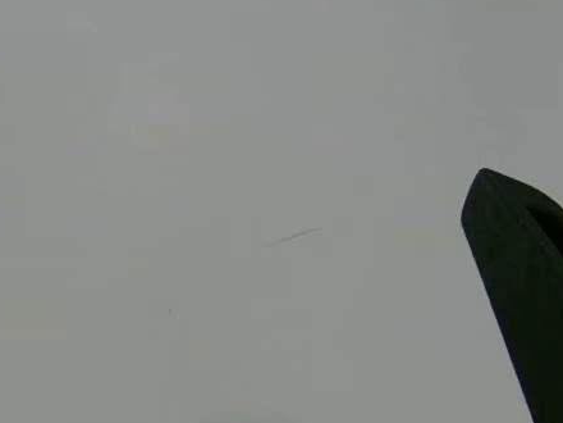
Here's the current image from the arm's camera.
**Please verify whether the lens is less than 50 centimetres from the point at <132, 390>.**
Yes.

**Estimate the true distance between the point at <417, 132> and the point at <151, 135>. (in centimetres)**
About 10.8 centimetres, straight-line.

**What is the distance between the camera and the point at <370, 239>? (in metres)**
Looks like 0.306 metres.

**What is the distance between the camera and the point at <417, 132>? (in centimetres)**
36.1 centimetres, roughly.

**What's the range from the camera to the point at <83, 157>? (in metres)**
Around 0.319 metres.

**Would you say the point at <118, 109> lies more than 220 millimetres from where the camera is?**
Yes.

